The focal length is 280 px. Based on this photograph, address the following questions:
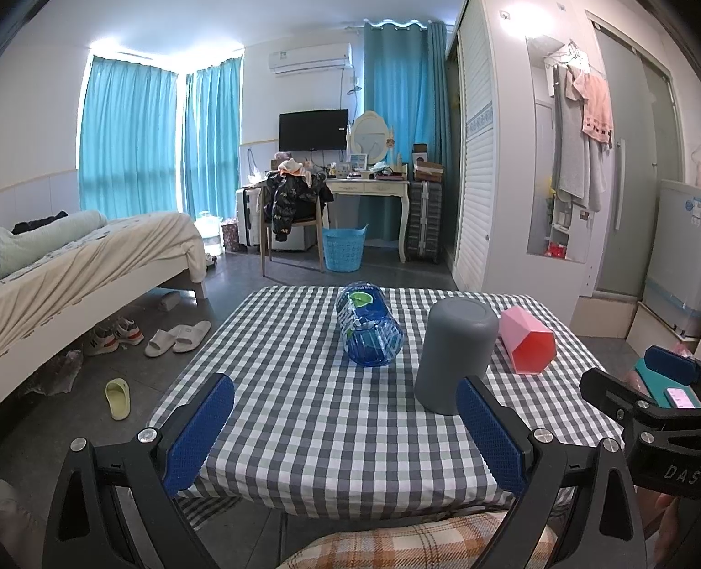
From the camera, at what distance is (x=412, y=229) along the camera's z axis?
91.88 inches

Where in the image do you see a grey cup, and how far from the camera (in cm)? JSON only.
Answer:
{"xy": [455, 353], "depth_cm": 22.1}

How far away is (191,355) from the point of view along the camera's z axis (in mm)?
1086

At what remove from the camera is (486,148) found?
120.5 centimetres

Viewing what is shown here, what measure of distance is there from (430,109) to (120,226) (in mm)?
2662

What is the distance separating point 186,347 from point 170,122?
310.4cm

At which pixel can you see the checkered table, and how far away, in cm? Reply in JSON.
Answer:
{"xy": [308, 396], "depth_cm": 26.7}

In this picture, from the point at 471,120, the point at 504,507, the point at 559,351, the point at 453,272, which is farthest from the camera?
the point at 453,272

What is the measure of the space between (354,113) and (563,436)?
2885mm

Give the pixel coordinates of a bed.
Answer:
(80, 268)

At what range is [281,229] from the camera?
5.758ft

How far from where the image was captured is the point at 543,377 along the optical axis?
280mm

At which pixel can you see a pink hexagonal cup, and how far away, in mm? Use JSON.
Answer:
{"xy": [527, 341], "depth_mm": 277}

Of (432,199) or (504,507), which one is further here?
(432,199)

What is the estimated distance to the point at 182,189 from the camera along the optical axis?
119.97 inches

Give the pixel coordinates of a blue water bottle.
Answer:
(368, 327)

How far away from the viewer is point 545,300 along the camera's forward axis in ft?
3.887

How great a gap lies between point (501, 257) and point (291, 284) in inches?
52.84

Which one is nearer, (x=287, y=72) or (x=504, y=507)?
(x=504, y=507)

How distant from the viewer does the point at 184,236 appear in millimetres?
1394

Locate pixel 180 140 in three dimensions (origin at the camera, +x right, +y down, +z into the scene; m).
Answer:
(-2.168, -1.889, 2.789)

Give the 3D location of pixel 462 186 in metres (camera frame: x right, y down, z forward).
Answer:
(0.801, -0.709, 1.820)
